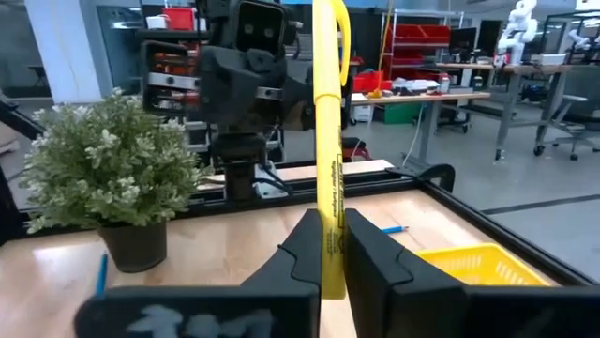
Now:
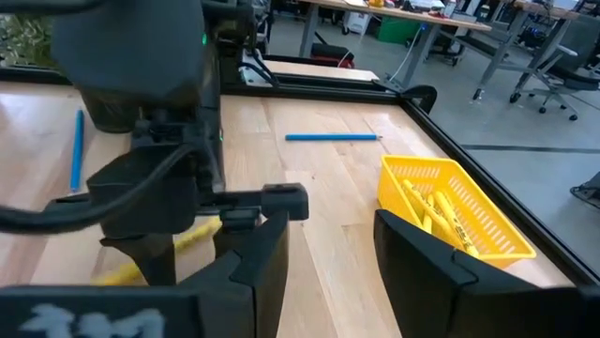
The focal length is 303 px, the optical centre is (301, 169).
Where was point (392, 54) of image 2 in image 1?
[402, 134]
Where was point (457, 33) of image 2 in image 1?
[459, 104]
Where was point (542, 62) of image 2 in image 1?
[553, 113]
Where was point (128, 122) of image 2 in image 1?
[149, 258]
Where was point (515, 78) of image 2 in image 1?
[531, 132]
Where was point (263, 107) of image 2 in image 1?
[281, 217]
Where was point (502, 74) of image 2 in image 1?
[517, 131]
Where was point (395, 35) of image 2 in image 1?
[400, 116]
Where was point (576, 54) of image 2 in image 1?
[586, 100]
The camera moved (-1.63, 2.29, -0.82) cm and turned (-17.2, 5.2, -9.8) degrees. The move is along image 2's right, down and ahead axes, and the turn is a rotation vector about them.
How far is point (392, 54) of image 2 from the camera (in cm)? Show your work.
Match in image 1: (402, 134)
Lens distortion: small
With the camera's turn undone = (402, 134) rotated by (17.2, -5.2, 9.8) degrees = (391, 55)
Disparity in x = 391 − 392 = -1 px, too small to triangulate
Depth ≈ 408.6 cm
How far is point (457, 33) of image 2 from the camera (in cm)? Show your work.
Match in image 1: (459, 104)
Lens distortion: small
With the camera's turn undone = (459, 104) rotated by (17.2, -5.2, 9.8) degrees = (456, 34)
Disparity in x = 456 − 457 = -1 px, too small to triangulate
Depth ≈ 394.0 cm
